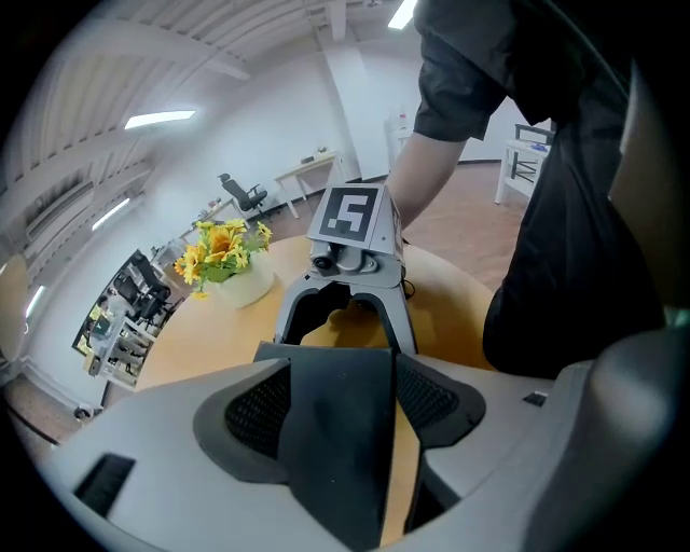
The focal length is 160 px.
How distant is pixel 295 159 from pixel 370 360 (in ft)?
11.597

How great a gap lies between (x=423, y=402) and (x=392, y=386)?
0.027 m

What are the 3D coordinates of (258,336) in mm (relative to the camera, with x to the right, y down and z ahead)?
(-163, 125, 274)

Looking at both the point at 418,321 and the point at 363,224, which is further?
the point at 418,321

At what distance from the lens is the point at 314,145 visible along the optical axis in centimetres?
256.9

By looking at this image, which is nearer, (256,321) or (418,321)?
(418,321)

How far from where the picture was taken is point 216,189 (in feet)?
9.035

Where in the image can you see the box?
(335,430)

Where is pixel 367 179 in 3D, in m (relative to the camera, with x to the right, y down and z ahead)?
(0.433, -1.783, 2.923)

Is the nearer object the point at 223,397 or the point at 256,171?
the point at 223,397

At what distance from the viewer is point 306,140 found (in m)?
2.500

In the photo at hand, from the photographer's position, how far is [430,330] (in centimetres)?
19.5

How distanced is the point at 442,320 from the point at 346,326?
5.40 inches

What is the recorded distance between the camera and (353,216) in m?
0.148

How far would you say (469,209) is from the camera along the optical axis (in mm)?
1637

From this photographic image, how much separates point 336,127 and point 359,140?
1.639 feet

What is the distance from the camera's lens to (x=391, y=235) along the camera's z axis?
140mm

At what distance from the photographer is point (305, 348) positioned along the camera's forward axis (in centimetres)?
13.3
